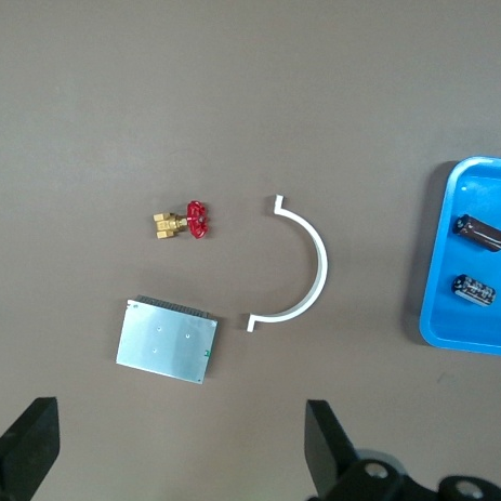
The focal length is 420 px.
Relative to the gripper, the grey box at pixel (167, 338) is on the left.
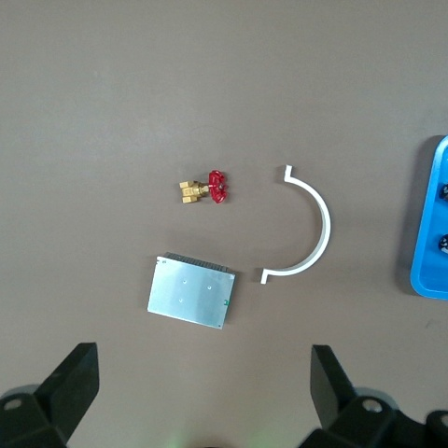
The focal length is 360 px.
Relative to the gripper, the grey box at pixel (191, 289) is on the left.
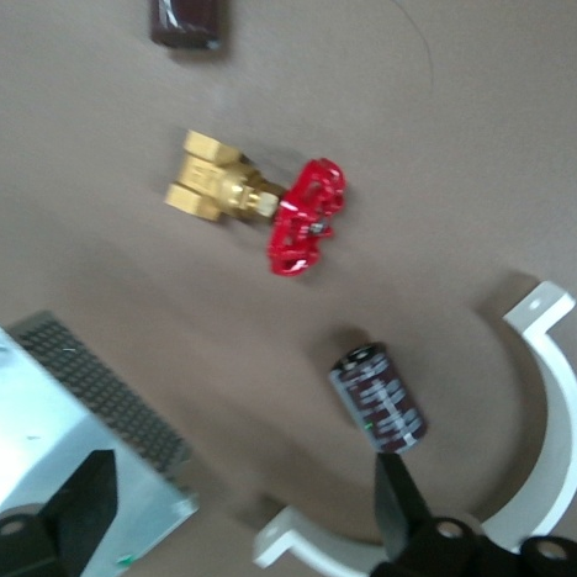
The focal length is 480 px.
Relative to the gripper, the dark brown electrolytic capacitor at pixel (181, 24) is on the left.
